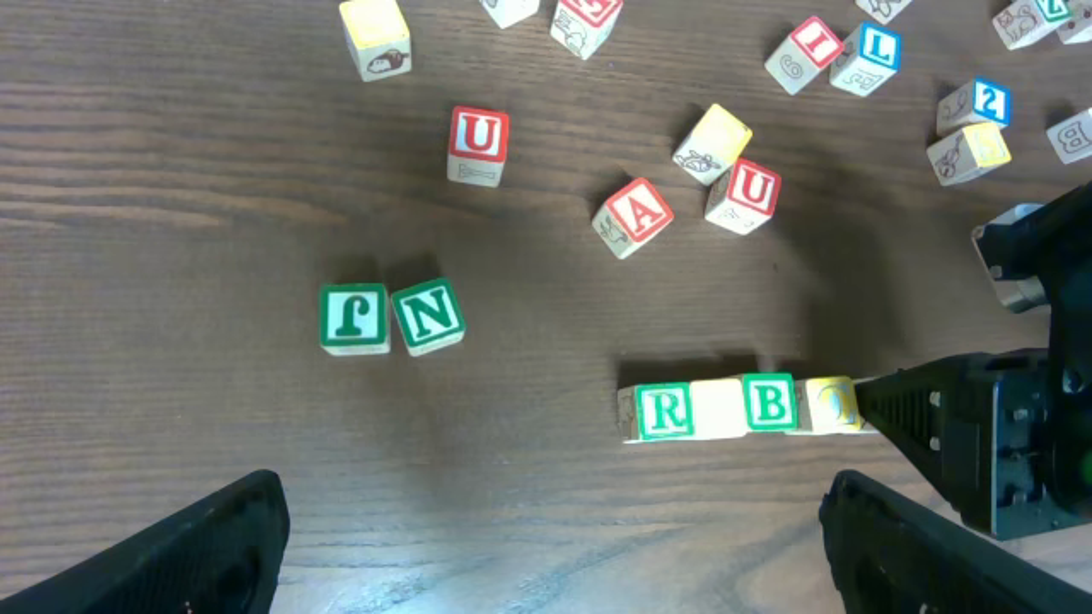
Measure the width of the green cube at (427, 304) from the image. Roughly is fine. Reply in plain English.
Around 3 cm, I'd say.
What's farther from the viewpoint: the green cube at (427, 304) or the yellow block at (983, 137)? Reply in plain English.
The yellow block is farther.
